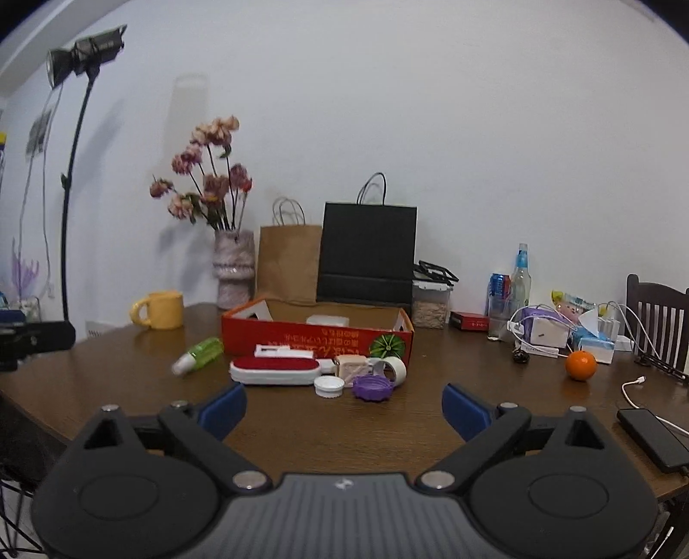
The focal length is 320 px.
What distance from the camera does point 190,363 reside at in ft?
1.440

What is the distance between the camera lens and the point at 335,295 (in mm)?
867

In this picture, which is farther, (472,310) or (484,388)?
(472,310)

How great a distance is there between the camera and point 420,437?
326 millimetres

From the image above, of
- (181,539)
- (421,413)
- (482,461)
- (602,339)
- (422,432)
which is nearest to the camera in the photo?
(181,539)

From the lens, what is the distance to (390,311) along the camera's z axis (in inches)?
28.75

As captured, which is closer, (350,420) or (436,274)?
(350,420)

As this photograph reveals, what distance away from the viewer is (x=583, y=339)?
23.55 inches

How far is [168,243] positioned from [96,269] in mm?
486

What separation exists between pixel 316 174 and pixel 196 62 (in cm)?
78.1

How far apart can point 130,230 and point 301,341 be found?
1036 millimetres

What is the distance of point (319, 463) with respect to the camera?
276mm

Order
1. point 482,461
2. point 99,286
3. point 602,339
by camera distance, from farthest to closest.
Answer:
1. point 99,286
2. point 602,339
3. point 482,461

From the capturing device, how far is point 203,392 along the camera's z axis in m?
0.391

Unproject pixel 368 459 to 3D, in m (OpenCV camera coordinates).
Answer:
(0.022, 0.143, 0.285)

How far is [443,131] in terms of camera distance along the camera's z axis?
0.841 m

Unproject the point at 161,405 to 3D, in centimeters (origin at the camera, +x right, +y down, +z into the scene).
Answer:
(-22.8, 11.8, 33.9)

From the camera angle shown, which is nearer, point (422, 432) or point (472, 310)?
point (422, 432)

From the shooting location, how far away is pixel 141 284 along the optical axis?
1093 millimetres

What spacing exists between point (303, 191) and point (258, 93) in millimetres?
427

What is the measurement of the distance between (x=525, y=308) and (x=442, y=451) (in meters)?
0.574

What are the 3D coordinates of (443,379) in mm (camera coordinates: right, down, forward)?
(159, 111, 497)

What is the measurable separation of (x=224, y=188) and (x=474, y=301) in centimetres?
79.3
